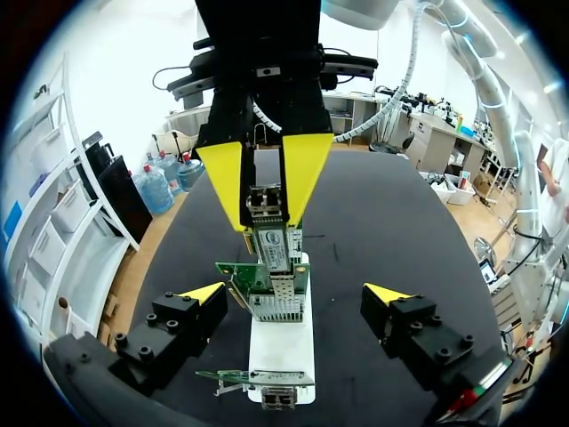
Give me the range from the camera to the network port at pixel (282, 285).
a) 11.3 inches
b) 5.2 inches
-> b) 5.2 inches
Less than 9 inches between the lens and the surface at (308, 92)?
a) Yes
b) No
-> a) Yes
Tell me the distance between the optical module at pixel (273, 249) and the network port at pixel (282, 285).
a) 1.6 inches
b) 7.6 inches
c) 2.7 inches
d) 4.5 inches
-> a) 1.6 inches
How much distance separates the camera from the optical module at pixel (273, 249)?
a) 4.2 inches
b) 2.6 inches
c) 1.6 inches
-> a) 4.2 inches
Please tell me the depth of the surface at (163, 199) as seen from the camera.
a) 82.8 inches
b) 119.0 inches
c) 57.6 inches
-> c) 57.6 inches
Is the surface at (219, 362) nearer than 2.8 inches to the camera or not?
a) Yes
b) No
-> b) No
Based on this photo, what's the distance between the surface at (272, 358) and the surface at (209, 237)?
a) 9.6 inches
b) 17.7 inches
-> a) 9.6 inches
